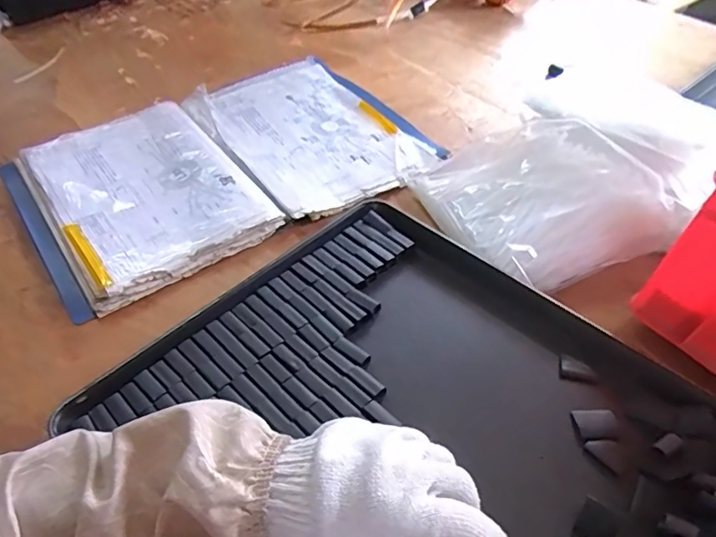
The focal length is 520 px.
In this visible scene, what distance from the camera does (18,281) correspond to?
1.661 feet

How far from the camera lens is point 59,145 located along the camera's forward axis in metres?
0.640

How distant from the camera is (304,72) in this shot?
0.807 metres

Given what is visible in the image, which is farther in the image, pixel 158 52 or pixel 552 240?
pixel 158 52

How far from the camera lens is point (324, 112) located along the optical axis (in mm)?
747

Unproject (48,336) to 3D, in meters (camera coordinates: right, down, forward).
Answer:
(-0.295, 0.065, 0.464)

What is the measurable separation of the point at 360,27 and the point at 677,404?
78.0 centimetres

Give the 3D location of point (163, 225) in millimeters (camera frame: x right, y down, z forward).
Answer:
(-215, -46, 560)

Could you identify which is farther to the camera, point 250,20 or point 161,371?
point 250,20

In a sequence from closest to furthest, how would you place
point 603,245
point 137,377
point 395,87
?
point 137,377, point 603,245, point 395,87

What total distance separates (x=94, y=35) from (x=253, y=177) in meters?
0.566

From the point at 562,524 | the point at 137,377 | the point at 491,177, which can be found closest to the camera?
the point at 562,524

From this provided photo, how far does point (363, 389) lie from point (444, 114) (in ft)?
1.585

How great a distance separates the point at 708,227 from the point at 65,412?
1.684 feet

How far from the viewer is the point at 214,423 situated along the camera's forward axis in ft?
0.991

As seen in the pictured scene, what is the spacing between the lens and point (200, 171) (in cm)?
61.9

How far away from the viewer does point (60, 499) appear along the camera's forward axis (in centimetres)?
28.8

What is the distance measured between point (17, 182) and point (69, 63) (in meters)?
0.329

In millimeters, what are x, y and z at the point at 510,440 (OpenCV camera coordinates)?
(121, 140, 415)

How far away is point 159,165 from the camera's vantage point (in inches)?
24.71

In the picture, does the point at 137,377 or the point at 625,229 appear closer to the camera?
the point at 137,377

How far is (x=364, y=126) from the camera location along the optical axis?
28.42 inches

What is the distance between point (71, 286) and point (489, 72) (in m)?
0.673
